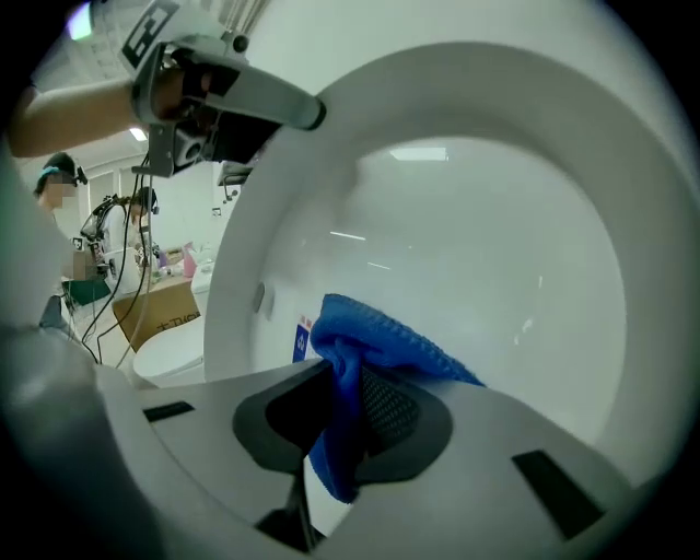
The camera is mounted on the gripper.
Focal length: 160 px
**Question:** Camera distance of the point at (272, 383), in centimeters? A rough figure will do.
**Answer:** The depth is 7 cm.

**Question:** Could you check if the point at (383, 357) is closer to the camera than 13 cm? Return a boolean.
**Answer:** True

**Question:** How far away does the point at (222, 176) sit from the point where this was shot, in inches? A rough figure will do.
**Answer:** It's 16 in away.

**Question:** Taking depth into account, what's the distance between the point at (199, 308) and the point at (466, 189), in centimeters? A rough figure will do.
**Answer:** They're about 82 cm apart.

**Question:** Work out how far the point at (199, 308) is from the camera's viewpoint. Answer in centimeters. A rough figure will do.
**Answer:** Looks like 52 cm.

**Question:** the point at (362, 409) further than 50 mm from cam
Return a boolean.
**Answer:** True

